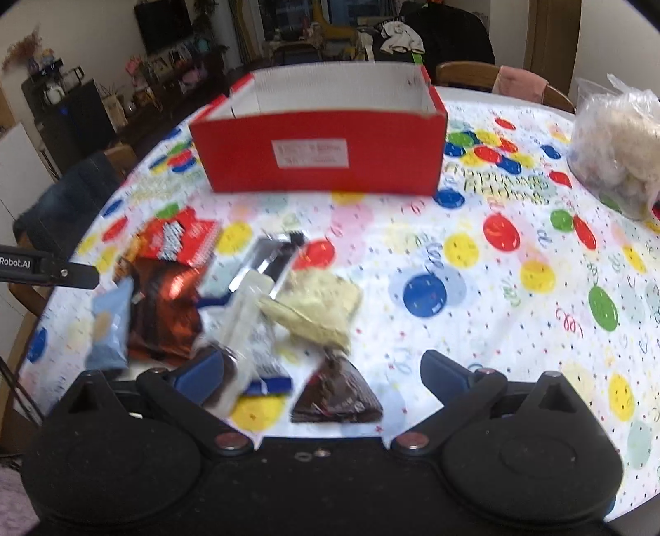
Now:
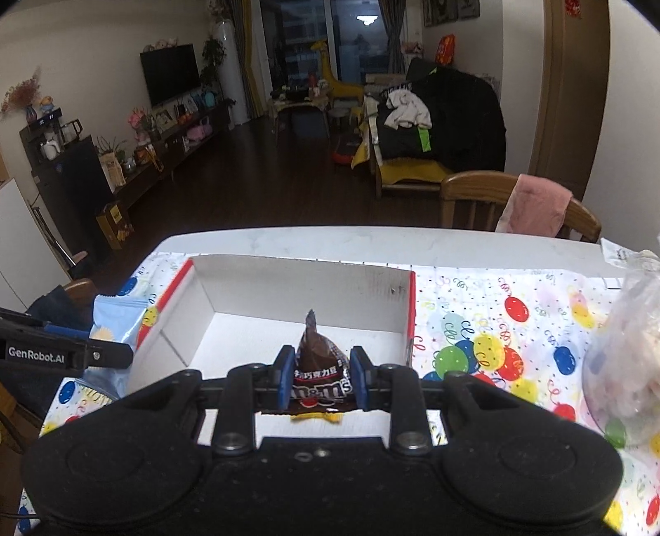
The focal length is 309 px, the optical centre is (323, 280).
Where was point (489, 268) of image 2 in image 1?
[480, 102]
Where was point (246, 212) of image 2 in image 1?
hidden
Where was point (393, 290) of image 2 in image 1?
[410, 82]
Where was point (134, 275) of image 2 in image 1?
[177, 128]
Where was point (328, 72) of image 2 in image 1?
[320, 17]
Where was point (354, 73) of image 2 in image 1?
[344, 20]
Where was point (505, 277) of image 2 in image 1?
[493, 108]
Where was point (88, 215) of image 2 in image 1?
[93, 153]
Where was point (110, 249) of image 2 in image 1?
hidden
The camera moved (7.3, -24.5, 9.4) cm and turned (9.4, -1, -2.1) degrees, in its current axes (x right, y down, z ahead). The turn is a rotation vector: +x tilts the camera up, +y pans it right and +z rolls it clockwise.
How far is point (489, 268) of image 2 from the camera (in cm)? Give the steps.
Same point in image 1: (480, 102)
Lens distortion: too large to triangulate
Estimated depth ≈ 45.0 cm
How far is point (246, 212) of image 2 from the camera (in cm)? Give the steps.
Same point in image 1: hidden, so can't triangulate
Estimated depth ≈ 209.5 cm
